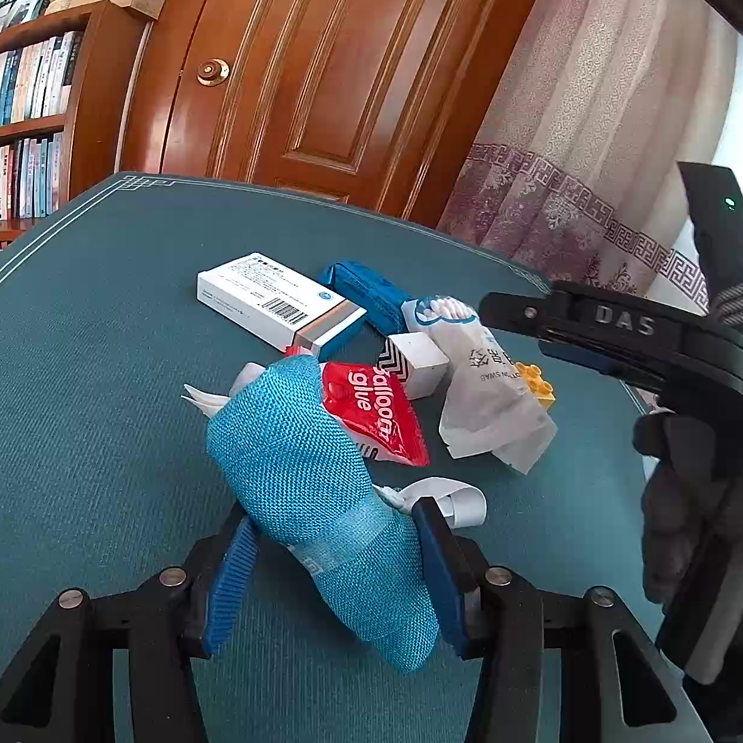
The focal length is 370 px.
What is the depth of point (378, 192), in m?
0.810
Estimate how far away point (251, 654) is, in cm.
10.6
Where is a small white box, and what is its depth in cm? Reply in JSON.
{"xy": [420, 358], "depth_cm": 20.8}
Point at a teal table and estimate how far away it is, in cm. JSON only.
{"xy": [39, 408], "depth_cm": 13.9}
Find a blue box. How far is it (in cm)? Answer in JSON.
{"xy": [367, 289], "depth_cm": 26.5}
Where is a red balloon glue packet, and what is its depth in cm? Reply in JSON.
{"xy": [375, 408], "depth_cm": 17.5}
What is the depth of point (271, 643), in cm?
11.1
